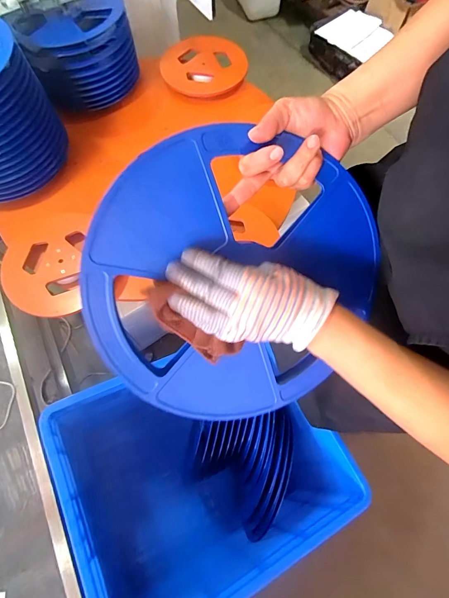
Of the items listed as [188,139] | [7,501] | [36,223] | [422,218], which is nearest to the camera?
[422,218]

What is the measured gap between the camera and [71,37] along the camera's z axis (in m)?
0.824

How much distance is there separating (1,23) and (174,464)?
1216 millimetres

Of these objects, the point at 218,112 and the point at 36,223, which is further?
the point at 218,112

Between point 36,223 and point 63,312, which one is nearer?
point 63,312

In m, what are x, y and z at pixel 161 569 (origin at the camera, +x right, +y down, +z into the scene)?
(-0.165, 0.711, 0.868)

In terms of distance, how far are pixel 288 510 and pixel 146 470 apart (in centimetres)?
42.6

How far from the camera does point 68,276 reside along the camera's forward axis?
78.3cm

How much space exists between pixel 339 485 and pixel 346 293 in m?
0.621

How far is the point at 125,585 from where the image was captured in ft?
2.696

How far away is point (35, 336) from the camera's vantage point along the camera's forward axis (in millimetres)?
1249

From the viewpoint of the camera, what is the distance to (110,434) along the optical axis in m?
1.028

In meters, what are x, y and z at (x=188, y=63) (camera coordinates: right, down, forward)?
(-0.114, -0.742, 1.042)

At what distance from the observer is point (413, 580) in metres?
1.074

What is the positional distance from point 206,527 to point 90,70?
1.302m

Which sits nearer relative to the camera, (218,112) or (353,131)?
(353,131)

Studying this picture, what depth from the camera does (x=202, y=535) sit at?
3.052 ft

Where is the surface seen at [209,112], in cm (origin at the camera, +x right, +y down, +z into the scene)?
(-4.6, -57.5, 101.9)

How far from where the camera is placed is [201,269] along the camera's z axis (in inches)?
12.22

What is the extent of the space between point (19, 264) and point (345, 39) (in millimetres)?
1861

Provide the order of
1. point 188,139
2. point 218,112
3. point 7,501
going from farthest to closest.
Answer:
point 218,112 > point 7,501 > point 188,139

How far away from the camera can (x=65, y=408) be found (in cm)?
70.5

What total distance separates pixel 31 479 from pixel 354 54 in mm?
2116
